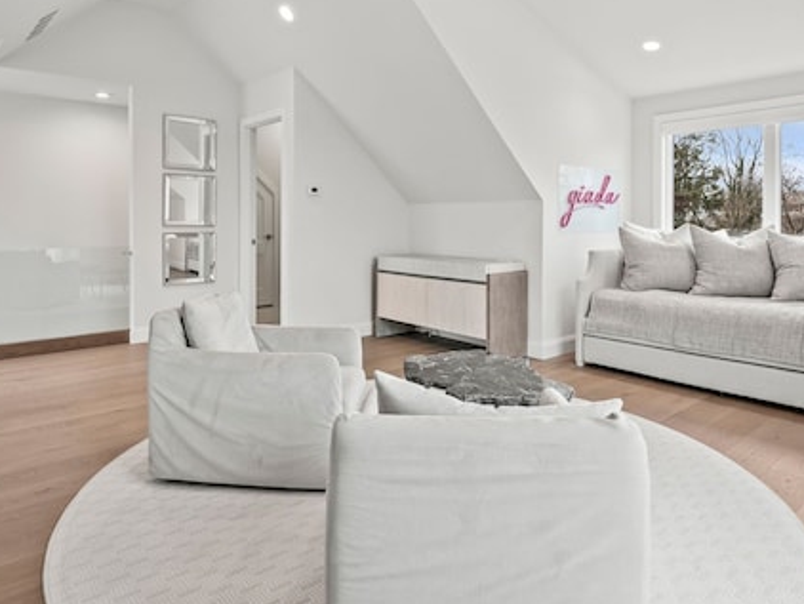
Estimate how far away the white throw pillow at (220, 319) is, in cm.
259.8
